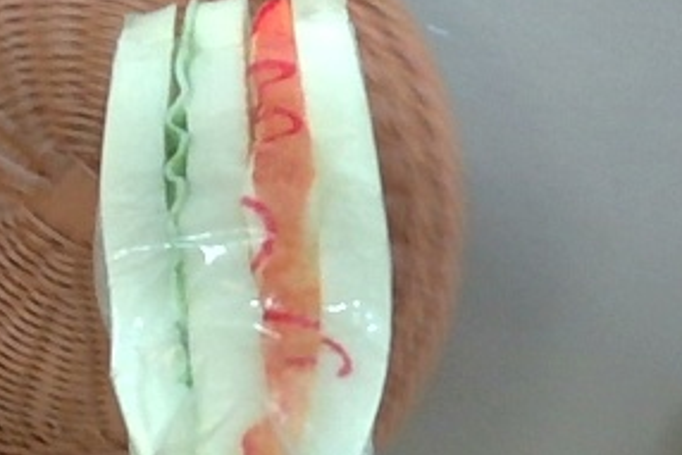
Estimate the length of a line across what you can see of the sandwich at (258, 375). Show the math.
Physical size ≈ 4.4 cm
Endpoints: (114, 388), (387, 364)
Size in pixels = √((387 - 114)² + (388 - 364)²) = 274 px
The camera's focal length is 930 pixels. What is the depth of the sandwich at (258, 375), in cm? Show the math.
Depth = focal length · physical size / size in pixels = 930 · 4.4 / 274 = 14.9 cm
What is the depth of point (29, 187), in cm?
37.5
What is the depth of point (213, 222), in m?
0.157
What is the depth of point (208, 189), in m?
0.161
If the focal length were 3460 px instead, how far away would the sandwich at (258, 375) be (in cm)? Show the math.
Depth = focal length · physical size / size in pixels = 3460 · 4.4 / 274 = 55.6 cm
